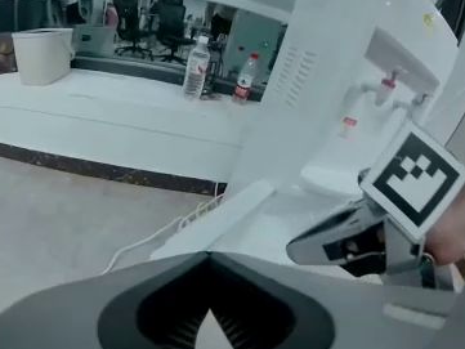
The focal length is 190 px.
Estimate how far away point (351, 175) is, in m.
0.407
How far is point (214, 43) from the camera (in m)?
0.701
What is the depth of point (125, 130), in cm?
66.6
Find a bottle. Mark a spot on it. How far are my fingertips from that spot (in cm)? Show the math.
Where the fingertips would meet: pixel (224, 248), depth ≈ 11.0 cm
Bottle: pixel (200, 58), depth ≈ 59.9 cm
Forward = object depth - fingertip depth = 59.9 - 11.0 = 48.9 cm
Right of the fingertips ≈ -4.3 cm
Down from the fingertips ≈ -38.6 cm
Straight-line distance = sqrt(forward^2 + right^2 + down^2) = sqrt(48.9^2 + (-4.3)^2 + (-38.6)^2) = 62.4 cm
